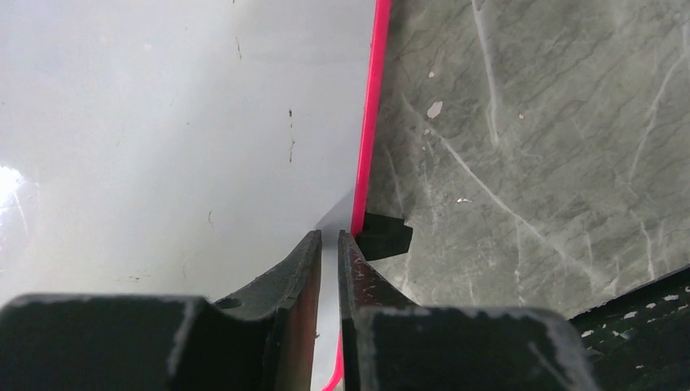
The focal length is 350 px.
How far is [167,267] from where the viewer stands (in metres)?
0.19

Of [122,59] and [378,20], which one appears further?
[122,59]

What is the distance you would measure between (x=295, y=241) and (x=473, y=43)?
0.12 metres

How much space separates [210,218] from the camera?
177 millimetres

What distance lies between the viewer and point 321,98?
0.15m

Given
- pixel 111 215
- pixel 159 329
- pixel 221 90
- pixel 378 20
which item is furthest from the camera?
pixel 111 215

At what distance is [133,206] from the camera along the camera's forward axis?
18.0cm

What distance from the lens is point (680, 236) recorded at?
16.2 centimetres

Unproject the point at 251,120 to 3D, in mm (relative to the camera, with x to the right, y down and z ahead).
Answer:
(-43, -36, 161)

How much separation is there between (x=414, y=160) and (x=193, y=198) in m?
0.11

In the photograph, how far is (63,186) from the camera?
18.1cm

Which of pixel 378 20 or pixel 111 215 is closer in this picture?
pixel 378 20

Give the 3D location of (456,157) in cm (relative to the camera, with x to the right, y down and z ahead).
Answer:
(5.3, -1.9, 16.6)

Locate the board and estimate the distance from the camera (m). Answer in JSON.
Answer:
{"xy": [163, 122], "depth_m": 0.166}

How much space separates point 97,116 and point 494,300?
224 millimetres

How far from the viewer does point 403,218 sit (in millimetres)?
181

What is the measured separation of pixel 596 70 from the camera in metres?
0.14

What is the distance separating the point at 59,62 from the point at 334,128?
0.14 m
